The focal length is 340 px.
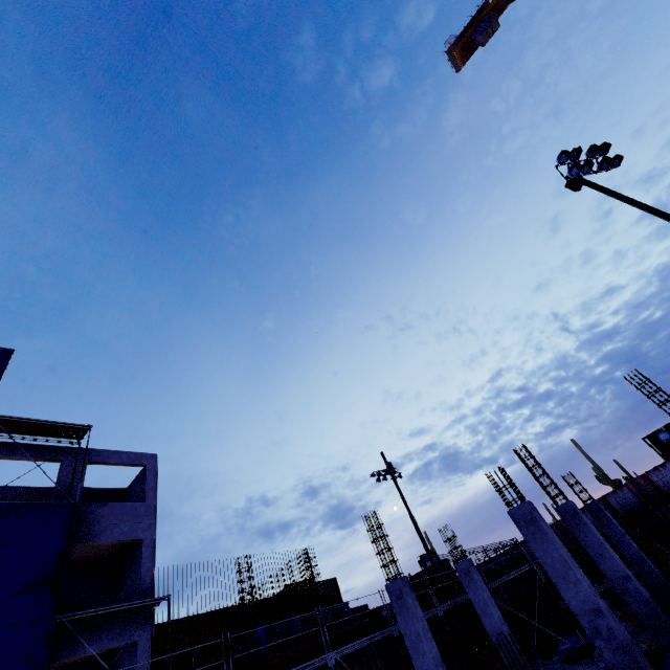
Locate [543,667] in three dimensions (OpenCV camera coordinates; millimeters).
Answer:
(11115, 17689, 17828)

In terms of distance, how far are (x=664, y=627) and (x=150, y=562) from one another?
65.3 ft

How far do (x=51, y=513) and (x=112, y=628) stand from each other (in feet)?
17.6

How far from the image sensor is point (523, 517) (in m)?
9.16

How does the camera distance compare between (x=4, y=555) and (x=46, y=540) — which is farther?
(x=46, y=540)

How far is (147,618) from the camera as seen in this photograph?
14711 millimetres

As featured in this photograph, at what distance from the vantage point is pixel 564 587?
26.8 ft

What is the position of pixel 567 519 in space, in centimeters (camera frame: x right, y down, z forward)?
(859, 681, 1235)

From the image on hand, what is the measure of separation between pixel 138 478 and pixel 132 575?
520 centimetres

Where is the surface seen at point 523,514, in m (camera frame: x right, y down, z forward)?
(5.18, 4.92, 9.19)

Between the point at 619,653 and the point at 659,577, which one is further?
the point at 659,577

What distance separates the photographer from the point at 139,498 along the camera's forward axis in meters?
19.6

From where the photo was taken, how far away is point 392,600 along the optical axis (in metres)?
10.9

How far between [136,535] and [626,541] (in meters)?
22.7

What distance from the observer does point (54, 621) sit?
11.7m

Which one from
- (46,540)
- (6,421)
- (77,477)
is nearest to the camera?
(46,540)

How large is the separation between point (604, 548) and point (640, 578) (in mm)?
25155

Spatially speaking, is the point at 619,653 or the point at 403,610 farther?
the point at 403,610

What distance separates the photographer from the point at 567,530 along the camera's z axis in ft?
108

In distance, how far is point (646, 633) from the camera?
38.1 ft

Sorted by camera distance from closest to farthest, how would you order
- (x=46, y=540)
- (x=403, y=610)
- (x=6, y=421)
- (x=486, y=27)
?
1. (x=403, y=610)
2. (x=46, y=540)
3. (x=6, y=421)
4. (x=486, y=27)

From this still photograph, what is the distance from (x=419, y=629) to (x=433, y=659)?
72cm

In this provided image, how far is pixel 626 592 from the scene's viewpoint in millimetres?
10789
